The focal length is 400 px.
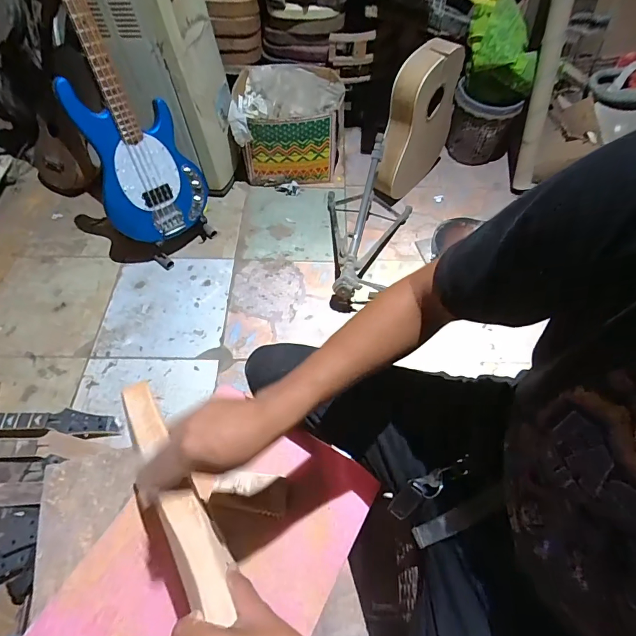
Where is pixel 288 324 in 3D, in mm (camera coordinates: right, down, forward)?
(-96, 20, 1293)

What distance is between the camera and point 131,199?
122.8 cm

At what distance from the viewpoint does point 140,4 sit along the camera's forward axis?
1072mm

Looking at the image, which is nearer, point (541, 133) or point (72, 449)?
point (72, 449)

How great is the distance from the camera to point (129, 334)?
125.5cm

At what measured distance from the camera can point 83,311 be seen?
1293 mm

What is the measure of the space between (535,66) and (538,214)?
141.9 centimetres

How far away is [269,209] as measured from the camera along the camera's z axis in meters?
1.571

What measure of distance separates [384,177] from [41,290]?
4.160ft

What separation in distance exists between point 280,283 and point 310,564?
36.37 inches

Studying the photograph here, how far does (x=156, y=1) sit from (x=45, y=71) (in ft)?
2.649

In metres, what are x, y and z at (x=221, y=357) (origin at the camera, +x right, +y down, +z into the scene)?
(-0.297, 0.121, 1.236)

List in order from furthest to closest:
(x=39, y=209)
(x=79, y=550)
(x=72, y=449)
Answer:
(x=39, y=209) → (x=72, y=449) → (x=79, y=550)

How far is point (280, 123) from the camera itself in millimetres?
1389

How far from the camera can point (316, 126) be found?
1423 millimetres

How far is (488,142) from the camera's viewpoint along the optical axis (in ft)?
5.239

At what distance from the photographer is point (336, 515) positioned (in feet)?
2.069

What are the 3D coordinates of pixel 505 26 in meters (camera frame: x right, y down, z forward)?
(0.640, -0.996, 1.365)

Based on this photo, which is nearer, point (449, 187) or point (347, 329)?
point (347, 329)

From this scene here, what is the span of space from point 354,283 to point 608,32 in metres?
1.426

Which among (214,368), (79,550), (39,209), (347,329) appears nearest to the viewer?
(347,329)

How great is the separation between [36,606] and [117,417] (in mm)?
560
